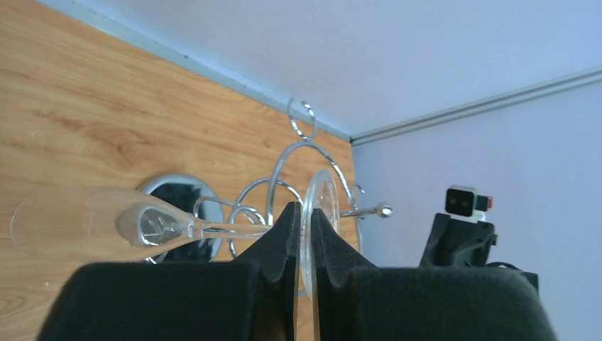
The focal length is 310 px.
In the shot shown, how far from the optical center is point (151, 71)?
17.37 inches

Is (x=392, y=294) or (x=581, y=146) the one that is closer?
(x=392, y=294)

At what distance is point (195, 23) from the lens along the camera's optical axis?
0.444m

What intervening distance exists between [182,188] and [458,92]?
683 millimetres

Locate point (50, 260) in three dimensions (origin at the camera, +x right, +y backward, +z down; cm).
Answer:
(-25.9, -30.6, 8.8)

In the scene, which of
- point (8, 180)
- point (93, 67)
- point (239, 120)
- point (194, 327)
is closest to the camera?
point (194, 327)

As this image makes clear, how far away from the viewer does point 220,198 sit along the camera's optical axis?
19.09 inches

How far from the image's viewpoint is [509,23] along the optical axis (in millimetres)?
511

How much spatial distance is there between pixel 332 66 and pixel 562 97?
576mm

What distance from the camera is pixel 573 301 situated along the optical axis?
0.672 meters

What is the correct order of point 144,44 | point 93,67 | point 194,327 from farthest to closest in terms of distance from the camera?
point 144,44 → point 93,67 → point 194,327

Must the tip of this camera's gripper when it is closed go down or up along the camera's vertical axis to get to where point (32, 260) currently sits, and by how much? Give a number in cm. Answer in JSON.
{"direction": "down", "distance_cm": 6.6}

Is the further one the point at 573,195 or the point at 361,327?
the point at 573,195

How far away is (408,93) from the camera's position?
740 mm

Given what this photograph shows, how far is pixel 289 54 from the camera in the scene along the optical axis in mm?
540

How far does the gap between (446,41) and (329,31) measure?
220mm

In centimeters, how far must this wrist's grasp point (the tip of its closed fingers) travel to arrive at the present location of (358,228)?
75.0

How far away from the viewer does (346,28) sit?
0.485 m

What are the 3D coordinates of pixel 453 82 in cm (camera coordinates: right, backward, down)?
(33.7, -69.9, -21.0)

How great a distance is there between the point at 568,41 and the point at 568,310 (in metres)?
0.571

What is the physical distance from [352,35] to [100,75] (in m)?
0.373

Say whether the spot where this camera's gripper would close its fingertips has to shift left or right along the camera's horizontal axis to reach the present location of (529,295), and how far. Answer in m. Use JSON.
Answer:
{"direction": "right", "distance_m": 0.025}

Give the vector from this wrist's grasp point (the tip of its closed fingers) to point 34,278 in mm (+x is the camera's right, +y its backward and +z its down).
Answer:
(-264, -145, 84)

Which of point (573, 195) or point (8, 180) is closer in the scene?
point (8, 180)

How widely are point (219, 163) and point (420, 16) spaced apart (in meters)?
0.398

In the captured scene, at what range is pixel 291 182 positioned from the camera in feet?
2.198

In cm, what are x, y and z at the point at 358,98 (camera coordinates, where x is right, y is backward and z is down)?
(12.4, -73.7, -18.1)
